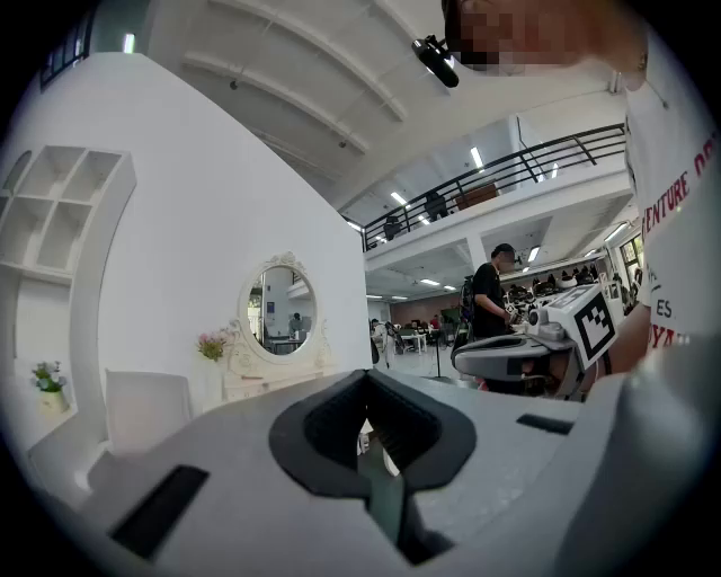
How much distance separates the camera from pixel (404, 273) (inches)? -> 193.9 in
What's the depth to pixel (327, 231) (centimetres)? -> 144.0 cm
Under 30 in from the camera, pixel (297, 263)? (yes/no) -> No
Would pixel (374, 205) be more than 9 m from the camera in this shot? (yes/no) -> No
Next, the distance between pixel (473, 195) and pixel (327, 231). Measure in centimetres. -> 305.5 cm
